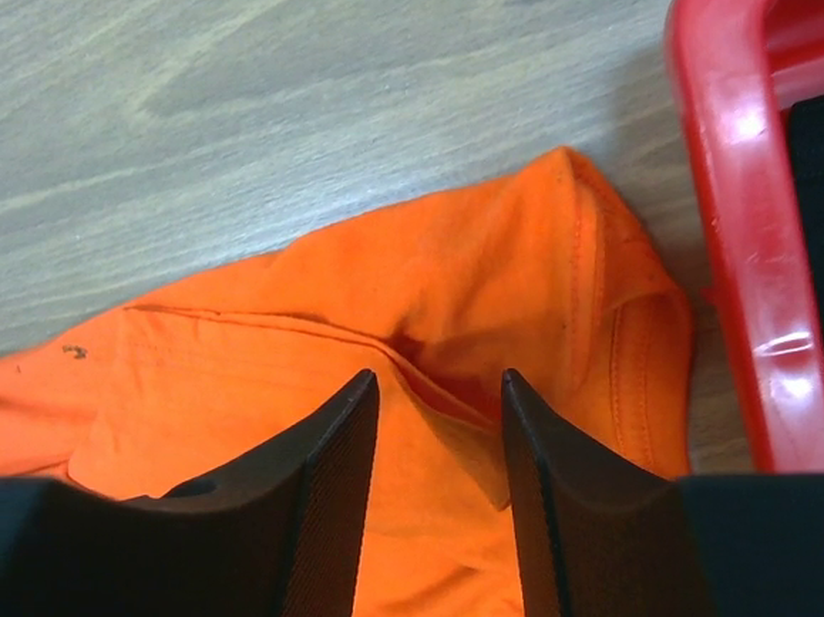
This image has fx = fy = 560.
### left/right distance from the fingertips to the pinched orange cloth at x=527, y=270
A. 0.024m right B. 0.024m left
A.

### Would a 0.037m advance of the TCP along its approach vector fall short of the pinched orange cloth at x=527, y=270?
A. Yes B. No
B.

